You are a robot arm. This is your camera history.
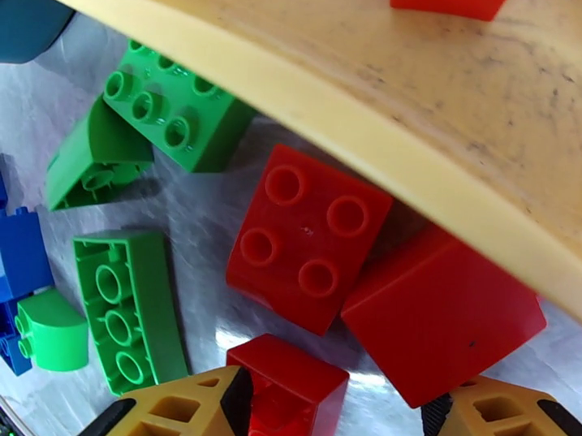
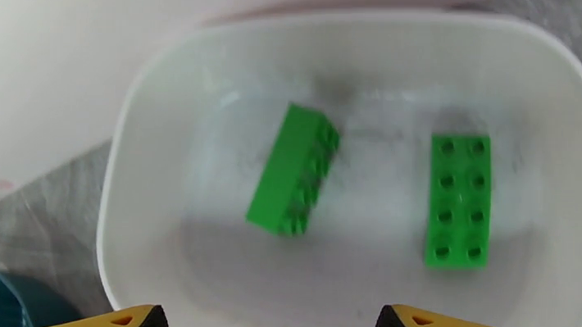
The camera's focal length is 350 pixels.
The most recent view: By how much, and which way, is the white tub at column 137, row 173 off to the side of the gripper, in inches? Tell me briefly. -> Something like 3 inches to the left.
